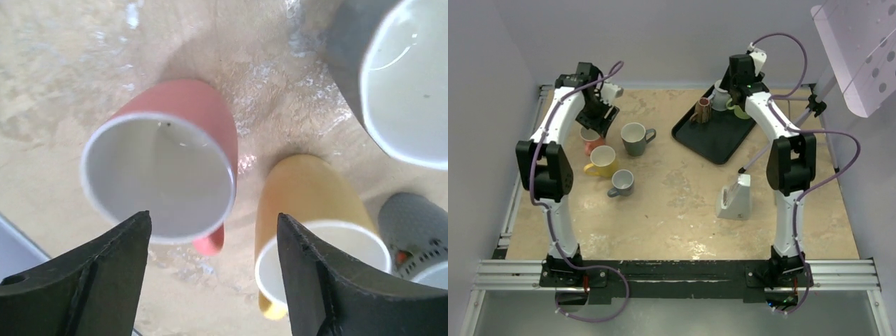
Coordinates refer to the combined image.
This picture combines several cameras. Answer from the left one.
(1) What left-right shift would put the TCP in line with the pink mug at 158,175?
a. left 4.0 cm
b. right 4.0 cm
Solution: a
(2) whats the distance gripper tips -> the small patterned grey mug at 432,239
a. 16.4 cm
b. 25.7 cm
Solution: a
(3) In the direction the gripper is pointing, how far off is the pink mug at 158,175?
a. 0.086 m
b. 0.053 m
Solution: b
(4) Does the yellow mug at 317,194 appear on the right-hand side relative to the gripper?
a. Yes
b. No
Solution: a
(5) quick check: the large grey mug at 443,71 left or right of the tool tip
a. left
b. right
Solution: b
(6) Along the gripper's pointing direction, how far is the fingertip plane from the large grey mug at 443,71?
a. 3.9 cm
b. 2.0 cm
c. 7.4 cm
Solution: c
